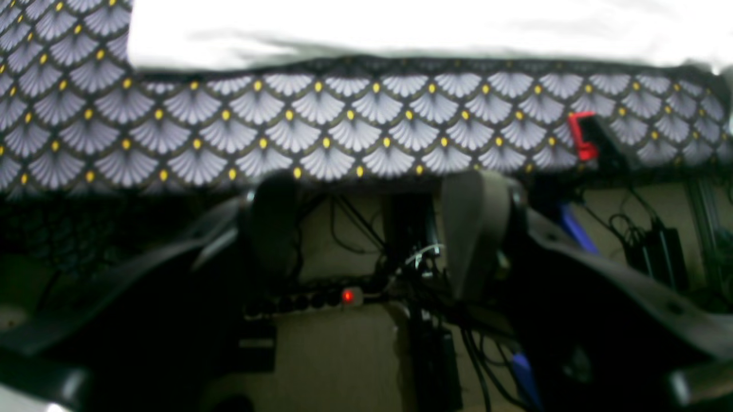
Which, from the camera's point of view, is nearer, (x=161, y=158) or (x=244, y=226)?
(x=244, y=226)

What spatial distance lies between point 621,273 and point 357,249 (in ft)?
2.804

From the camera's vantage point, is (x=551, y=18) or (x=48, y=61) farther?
(x=551, y=18)

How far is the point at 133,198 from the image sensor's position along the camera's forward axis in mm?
187

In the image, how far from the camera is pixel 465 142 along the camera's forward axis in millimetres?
217

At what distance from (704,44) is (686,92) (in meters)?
0.042

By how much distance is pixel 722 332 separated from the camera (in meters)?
0.049

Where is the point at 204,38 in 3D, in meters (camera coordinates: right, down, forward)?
(-0.108, -0.109, 0.197)

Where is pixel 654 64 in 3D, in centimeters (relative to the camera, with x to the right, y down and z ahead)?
(22.3, -11.4, 24.2)

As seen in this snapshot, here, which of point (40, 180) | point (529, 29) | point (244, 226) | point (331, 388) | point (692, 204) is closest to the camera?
point (244, 226)

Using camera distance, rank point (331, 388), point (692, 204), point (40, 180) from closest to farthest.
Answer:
point (40, 180), point (331, 388), point (692, 204)

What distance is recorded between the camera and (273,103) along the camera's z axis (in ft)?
0.673

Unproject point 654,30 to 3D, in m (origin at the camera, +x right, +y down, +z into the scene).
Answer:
(0.222, -0.141, 0.240)

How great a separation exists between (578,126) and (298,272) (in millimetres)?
780

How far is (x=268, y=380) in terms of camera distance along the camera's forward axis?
0.858 metres

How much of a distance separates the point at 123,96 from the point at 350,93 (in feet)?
0.465

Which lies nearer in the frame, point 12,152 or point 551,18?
point 12,152

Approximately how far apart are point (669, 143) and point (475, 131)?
15.3 cm

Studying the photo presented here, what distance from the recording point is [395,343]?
0.904 m

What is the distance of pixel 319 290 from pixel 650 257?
0.954 metres

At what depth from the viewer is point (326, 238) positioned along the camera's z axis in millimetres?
902

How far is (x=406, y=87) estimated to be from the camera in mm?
219

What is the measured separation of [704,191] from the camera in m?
1.113
